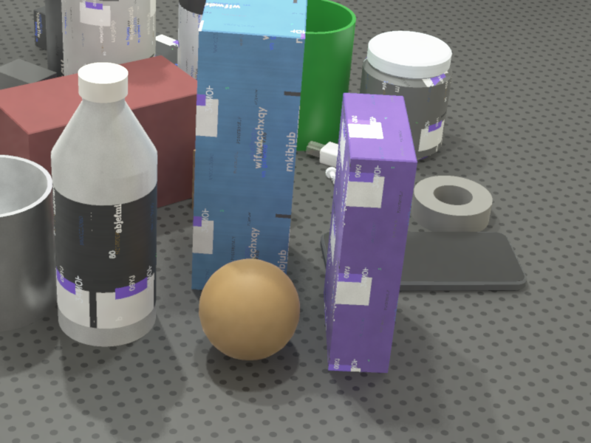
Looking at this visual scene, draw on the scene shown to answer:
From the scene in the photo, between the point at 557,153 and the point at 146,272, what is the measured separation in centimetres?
45.6

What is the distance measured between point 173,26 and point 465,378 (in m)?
0.619

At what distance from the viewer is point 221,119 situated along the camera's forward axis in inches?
30.83

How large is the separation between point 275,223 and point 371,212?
11.8cm

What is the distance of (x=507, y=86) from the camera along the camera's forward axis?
1.194 m

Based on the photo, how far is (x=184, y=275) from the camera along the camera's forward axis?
87.1cm

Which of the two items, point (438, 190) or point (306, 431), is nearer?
point (306, 431)

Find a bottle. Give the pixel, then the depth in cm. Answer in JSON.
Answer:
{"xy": [105, 215], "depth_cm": 73.9}

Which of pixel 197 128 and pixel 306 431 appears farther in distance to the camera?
pixel 197 128

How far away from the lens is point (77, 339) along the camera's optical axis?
2.606ft

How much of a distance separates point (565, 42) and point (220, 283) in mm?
683

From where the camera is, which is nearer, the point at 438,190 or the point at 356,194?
the point at 356,194

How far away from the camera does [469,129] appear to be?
1.105 m

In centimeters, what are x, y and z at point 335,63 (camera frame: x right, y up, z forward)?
(3.4, 13.4, 101.2)

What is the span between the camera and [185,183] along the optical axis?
95.3 centimetres

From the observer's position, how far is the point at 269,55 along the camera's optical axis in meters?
0.758

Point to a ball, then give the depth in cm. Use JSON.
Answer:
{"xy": [249, 309], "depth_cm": 75.0}

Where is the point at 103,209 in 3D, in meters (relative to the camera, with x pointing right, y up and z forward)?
(-0.119, 0.008, 0.737)

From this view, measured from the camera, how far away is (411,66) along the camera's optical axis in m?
0.993
